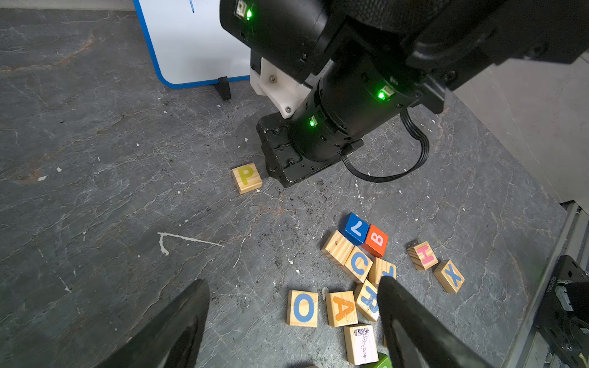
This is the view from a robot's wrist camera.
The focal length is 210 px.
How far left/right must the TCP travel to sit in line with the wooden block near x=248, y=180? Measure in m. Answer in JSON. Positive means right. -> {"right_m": -0.057}
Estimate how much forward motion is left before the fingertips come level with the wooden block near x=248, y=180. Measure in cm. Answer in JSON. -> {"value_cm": 16.7}
